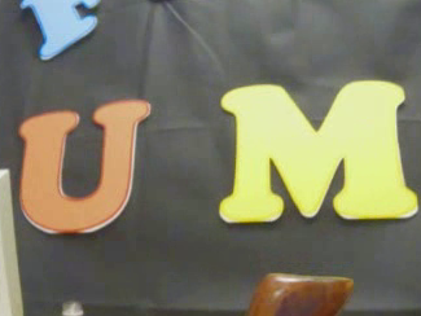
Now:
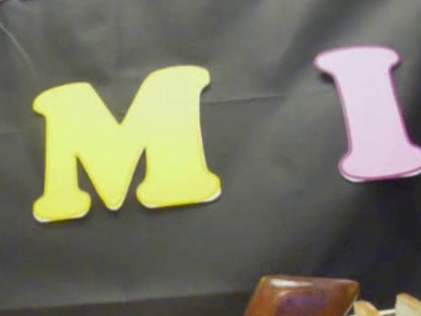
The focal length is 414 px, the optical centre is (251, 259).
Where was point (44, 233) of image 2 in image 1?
[225, 234]
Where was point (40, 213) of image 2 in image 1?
[227, 212]
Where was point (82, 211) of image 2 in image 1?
[273, 215]
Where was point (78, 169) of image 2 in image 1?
[271, 171]
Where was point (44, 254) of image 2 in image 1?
[222, 255]
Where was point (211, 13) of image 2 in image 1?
[399, 32]
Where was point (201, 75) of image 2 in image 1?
[396, 92]
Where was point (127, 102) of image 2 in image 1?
[323, 111]
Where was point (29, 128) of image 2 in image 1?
[216, 125]
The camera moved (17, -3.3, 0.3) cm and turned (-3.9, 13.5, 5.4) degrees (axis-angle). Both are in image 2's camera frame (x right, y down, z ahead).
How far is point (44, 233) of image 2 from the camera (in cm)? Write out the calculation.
In image 1: (225, 234)
Lens distortion: too large to triangulate
Depth ≈ 68.8 cm
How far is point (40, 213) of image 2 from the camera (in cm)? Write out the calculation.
In image 1: (227, 212)
Lens distortion: too large to triangulate
Depth ≈ 68.7 cm
